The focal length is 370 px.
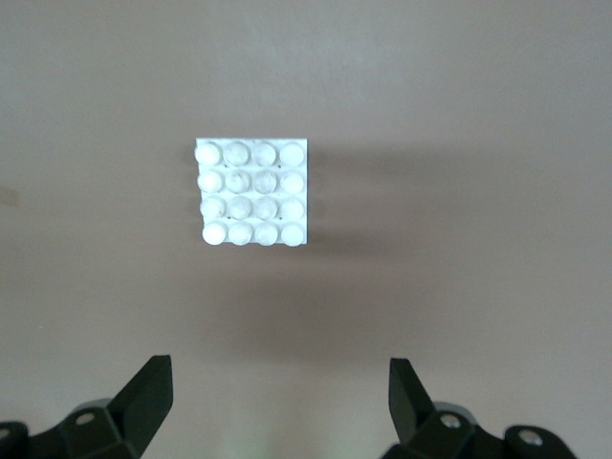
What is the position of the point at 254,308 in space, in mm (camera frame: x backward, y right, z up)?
(-500, -72, -104)

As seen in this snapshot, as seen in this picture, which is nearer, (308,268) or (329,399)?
(308,268)

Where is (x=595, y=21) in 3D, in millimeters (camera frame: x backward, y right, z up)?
(-376, 293, 214)

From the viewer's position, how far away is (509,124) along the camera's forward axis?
41.2cm

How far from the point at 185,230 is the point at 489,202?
37.5 centimetres

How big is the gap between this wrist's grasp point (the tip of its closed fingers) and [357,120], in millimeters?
322

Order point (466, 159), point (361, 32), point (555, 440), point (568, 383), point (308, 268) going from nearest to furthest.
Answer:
point (555, 440)
point (361, 32)
point (466, 159)
point (308, 268)
point (568, 383)

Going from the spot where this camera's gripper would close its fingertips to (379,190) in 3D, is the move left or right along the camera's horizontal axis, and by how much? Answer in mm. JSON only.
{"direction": "right", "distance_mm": 95}

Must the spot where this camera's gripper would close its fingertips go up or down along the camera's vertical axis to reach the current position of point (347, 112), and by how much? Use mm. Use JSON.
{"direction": "up", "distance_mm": 194}

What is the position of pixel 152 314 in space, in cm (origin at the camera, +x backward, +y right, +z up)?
(-51.0, -21.6, -11.5)

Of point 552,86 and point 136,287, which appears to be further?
point 136,287

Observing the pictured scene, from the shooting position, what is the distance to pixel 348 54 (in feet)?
1.302

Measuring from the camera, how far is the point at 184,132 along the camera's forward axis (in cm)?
43.3

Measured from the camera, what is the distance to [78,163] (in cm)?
44.8

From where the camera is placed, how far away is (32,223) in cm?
47.5

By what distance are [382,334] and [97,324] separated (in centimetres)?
39.9

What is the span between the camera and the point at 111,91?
420 mm

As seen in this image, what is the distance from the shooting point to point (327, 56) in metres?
0.399

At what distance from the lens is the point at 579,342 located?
1.619ft

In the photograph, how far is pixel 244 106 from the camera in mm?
421

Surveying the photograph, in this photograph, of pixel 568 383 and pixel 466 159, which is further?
pixel 568 383

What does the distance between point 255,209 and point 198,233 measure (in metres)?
0.090

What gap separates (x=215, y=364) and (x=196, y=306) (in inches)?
3.77

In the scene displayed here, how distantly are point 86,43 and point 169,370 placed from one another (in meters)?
0.409

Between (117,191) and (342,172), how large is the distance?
28.0 centimetres

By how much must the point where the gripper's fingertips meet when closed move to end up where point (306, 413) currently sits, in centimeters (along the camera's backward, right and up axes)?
(-38.8, 0.8, -21.4)

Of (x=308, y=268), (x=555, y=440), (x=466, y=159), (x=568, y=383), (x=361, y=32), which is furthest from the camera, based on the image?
(x=568, y=383)
